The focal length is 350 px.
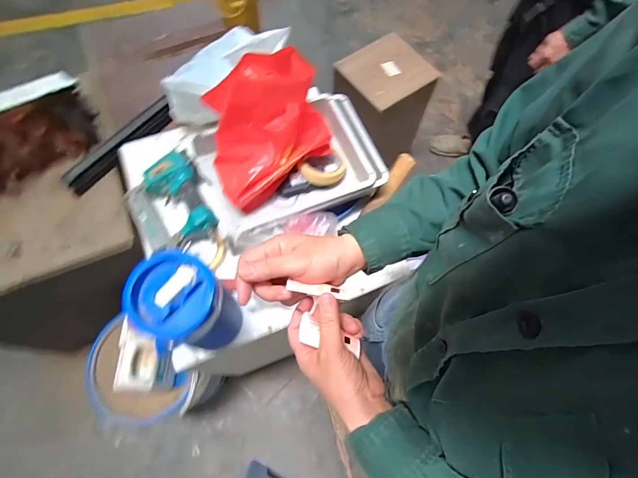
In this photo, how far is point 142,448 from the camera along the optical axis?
108.9cm

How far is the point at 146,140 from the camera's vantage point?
0.812 m

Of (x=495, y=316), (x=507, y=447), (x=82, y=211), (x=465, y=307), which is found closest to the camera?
(x=507, y=447)

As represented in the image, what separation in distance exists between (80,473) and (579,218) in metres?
1.410

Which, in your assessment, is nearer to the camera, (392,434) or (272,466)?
(392,434)

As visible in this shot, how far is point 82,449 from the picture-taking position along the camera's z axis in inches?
43.38

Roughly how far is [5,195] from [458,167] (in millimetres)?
933

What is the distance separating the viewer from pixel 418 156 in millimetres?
1562

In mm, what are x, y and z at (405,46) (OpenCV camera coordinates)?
(293, -653, 1191)

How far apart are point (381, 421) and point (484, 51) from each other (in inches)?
72.60

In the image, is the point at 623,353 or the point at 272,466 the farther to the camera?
the point at 272,466

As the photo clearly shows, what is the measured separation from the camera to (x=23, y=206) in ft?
2.504

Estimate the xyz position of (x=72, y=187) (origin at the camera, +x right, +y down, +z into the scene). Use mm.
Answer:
(-557, -116, 790)

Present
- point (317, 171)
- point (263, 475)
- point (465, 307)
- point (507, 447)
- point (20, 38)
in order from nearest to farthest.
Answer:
1. point (507, 447)
2. point (465, 307)
3. point (317, 171)
4. point (263, 475)
5. point (20, 38)

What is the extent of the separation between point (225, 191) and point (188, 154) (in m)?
0.154

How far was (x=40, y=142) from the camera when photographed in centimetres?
77.1

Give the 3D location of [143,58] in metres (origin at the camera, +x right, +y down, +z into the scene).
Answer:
(-0.480, -0.494, 0.960)

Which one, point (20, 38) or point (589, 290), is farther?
point (20, 38)

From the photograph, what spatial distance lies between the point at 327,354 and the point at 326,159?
19.90 inches

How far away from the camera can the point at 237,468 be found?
1.106 m

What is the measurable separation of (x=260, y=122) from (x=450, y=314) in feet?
1.544

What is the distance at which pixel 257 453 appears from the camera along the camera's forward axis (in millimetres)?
1130

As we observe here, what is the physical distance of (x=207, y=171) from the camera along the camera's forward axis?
0.760m
